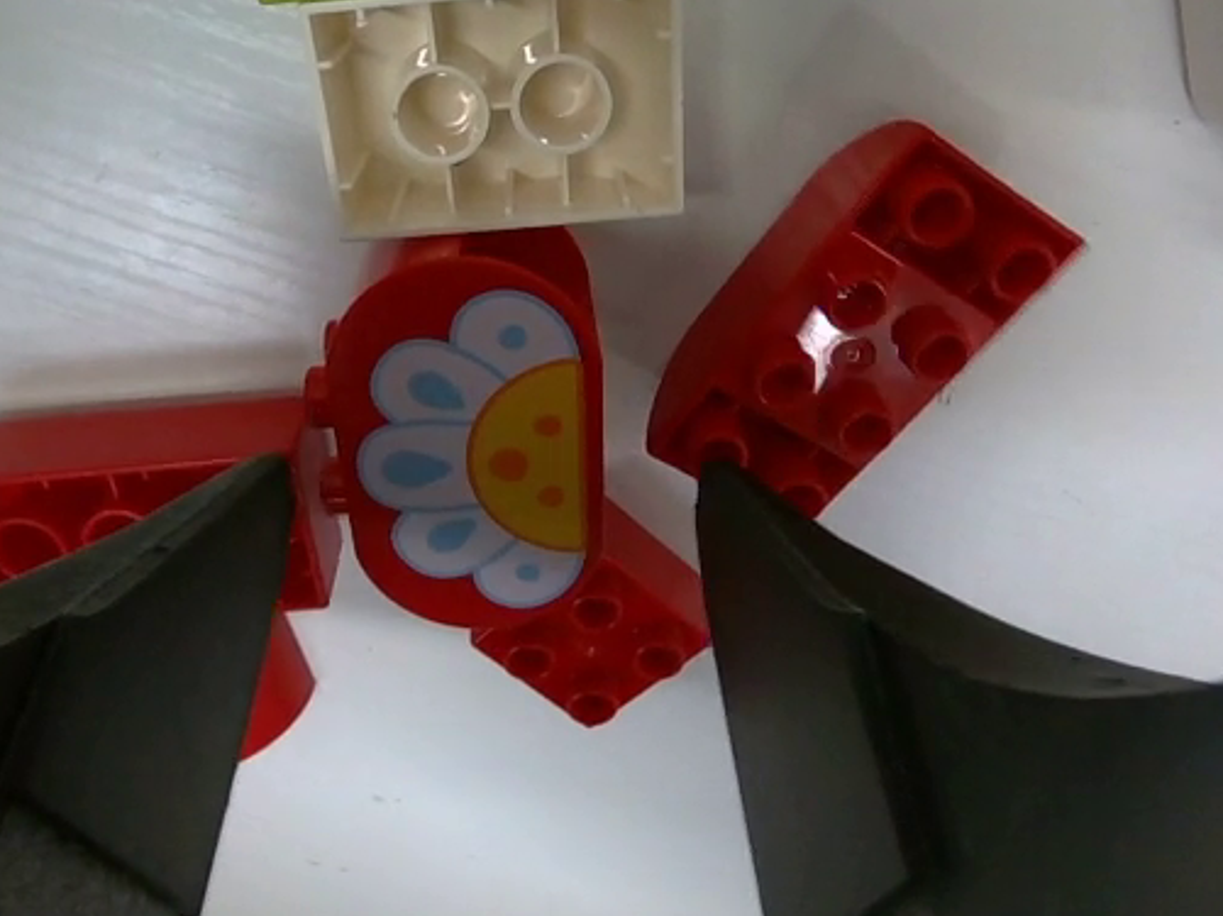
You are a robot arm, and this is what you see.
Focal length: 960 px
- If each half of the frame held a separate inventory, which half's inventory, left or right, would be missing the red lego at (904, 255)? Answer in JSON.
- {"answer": "left"}
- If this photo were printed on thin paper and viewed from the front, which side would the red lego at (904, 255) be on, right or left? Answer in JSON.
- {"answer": "right"}
